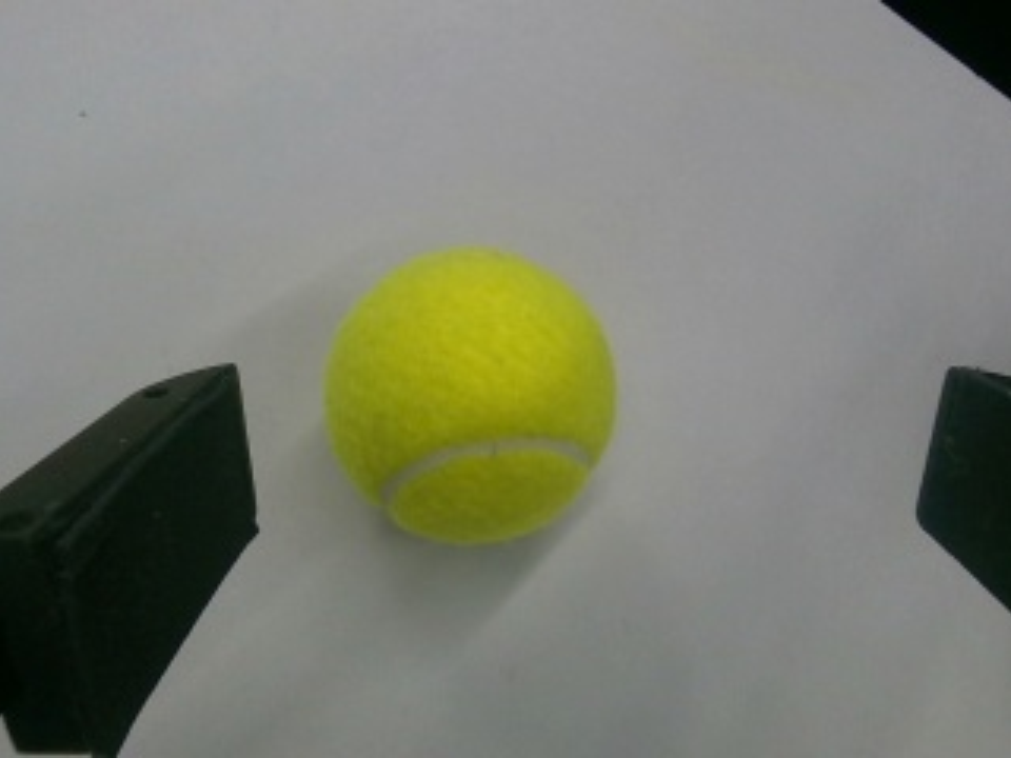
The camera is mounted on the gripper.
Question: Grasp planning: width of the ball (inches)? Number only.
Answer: 2.4

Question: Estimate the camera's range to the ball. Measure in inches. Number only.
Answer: 5.0

